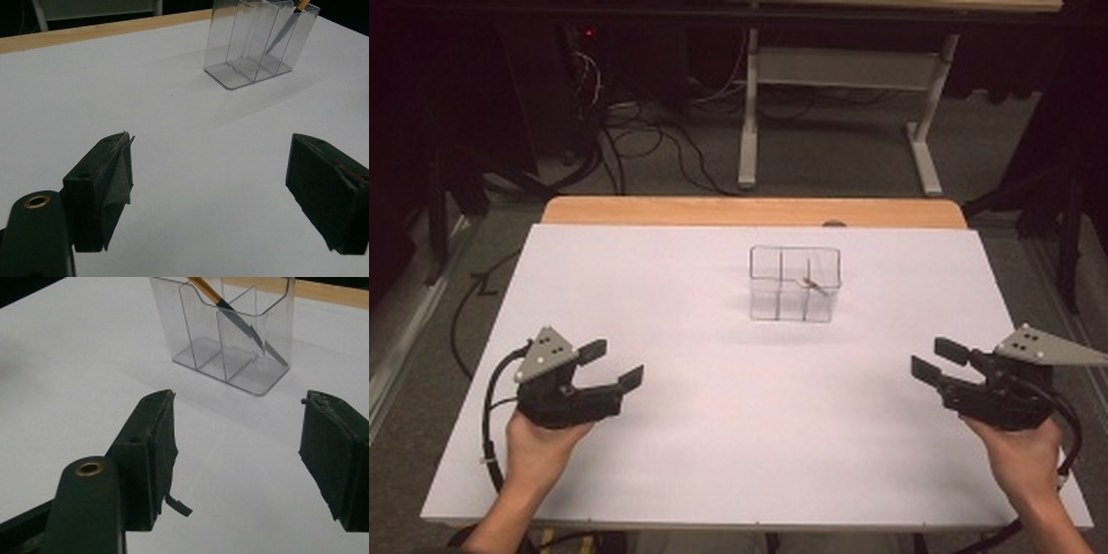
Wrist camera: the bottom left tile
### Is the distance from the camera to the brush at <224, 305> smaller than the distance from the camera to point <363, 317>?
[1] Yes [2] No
[1]

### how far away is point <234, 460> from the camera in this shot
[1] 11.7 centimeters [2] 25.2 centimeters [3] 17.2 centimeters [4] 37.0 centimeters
[2]

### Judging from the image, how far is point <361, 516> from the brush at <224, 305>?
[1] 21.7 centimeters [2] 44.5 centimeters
[1]

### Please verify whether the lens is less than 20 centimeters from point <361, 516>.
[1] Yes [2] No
[1]

